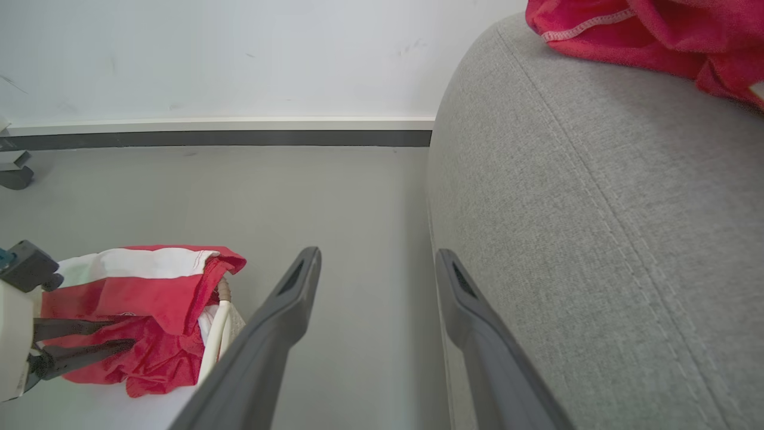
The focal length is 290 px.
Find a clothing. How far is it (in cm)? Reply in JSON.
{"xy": [141, 285], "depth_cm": 28.6}
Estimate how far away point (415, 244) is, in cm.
50.9
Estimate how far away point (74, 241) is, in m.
0.499
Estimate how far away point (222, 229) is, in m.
0.523
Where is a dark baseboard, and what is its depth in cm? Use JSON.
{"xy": [229, 138], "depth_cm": 65.0}
